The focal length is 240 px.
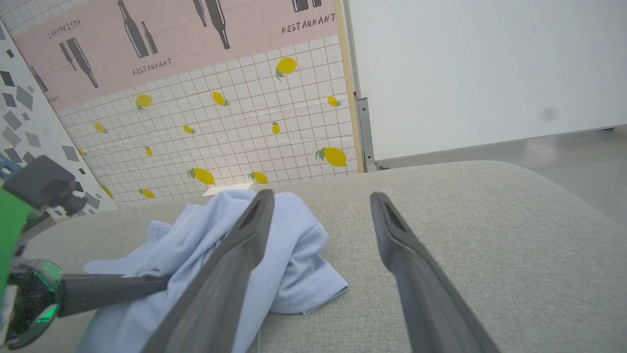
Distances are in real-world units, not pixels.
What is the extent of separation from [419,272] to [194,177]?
1.168 metres

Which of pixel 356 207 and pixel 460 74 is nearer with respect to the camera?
pixel 356 207

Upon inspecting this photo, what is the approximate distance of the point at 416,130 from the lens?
1.065 meters

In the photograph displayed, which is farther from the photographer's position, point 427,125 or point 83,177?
point 83,177

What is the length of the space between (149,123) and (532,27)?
1.518 meters

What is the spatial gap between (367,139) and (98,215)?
935 mm

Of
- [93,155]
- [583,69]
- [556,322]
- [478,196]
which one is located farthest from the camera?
[93,155]

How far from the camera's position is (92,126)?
1.019 metres

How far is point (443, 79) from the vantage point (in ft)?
3.139

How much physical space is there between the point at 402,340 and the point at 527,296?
11.4 cm

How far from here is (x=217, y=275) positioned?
68mm

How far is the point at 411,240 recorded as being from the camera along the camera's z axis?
3.34 inches

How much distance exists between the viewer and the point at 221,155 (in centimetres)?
102.1

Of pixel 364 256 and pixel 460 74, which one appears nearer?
pixel 364 256

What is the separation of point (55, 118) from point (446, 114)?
1707 mm

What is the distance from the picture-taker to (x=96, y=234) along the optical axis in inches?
17.76

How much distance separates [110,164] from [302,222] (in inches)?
50.52

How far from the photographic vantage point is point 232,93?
2.925 feet

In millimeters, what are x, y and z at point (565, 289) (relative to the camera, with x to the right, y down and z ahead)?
(214, 97, 196)

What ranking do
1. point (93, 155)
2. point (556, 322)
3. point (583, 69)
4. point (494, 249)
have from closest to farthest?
point (556, 322) → point (494, 249) → point (583, 69) → point (93, 155)

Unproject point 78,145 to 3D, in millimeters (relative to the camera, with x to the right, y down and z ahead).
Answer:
(-1091, -141, 1076)

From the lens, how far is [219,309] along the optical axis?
0.203 ft

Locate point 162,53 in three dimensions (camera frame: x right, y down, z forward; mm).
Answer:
(-542, -437, 844)
